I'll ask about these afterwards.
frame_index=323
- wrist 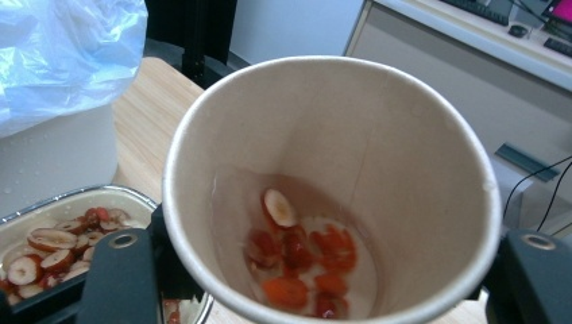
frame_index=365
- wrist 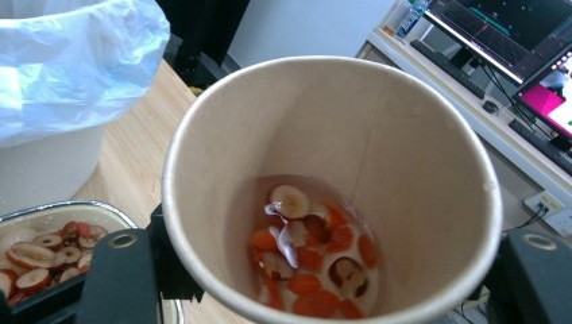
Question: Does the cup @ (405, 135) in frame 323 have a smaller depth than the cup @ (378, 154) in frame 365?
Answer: yep

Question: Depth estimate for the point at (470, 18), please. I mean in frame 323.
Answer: 117.7 cm

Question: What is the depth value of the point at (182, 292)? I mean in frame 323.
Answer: 7.4 cm

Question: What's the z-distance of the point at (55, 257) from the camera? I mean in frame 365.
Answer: 18.9 cm

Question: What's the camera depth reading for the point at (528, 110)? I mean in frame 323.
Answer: 109.9 cm

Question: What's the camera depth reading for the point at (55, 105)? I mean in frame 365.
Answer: 18.0 cm

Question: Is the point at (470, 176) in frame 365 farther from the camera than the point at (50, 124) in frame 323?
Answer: nope

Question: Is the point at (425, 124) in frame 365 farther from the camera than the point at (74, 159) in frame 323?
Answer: nope

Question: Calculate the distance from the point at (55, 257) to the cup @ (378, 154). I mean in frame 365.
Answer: 20.9 cm

